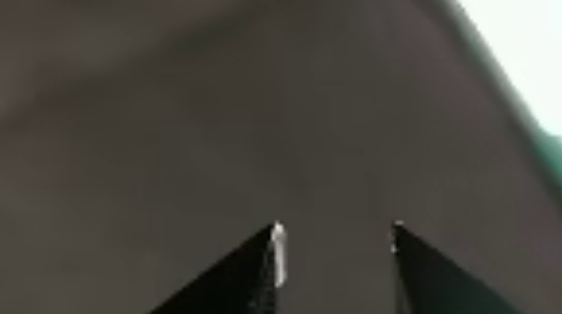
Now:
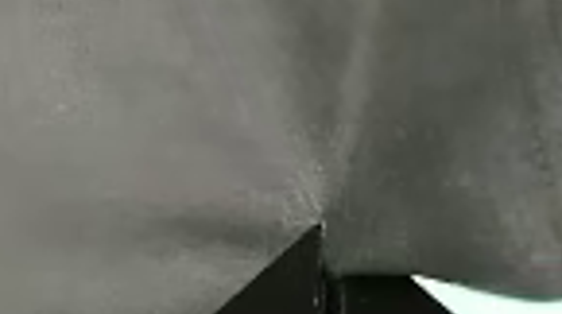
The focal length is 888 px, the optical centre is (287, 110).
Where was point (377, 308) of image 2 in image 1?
on the gripper
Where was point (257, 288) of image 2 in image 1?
on the gripper
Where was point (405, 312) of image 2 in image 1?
on the gripper
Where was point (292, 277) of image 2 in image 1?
on the gripper
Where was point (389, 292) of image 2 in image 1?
on the gripper
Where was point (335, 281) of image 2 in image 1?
on the gripper
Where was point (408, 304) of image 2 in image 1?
on the gripper
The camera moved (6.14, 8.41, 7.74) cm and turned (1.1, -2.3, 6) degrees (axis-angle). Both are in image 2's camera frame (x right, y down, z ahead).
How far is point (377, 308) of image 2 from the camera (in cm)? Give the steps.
Match in image 1: it moves with the camera, so can't triangulate
Estimated depth ~ 12.9 cm
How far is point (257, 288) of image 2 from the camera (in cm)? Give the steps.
Match in image 1: it moves with the camera, so can't triangulate
Estimated depth ~ 13.8 cm
